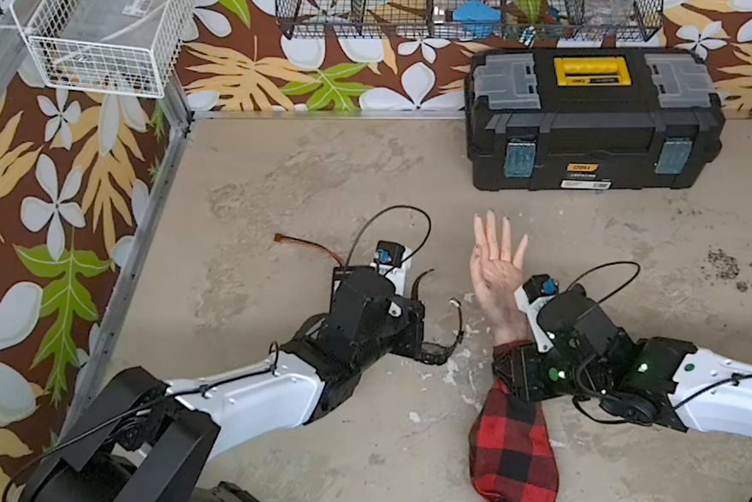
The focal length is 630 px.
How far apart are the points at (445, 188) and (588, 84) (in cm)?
30.4
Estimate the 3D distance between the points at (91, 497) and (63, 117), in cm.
62.4
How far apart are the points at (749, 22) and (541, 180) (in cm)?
47.0
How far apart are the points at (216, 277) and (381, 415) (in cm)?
35.6
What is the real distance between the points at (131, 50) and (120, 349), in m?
0.46
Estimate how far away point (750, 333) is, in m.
0.95
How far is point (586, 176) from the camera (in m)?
1.08
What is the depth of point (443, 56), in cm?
117.2
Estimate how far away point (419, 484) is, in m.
0.82
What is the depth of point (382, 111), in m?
1.27
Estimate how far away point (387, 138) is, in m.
1.20
